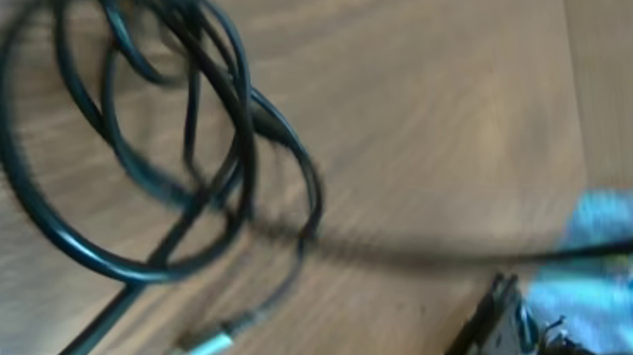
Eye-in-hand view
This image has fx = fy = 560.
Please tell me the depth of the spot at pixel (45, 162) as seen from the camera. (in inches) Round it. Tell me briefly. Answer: From the viewpoint of this photo, the spot at pixel (45, 162) is 8 inches away.
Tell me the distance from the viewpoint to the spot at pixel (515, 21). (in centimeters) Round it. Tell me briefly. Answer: From the viewpoint of this photo, the spot at pixel (515, 21) is 65 centimeters away.
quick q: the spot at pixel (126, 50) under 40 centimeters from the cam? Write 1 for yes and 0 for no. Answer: 1
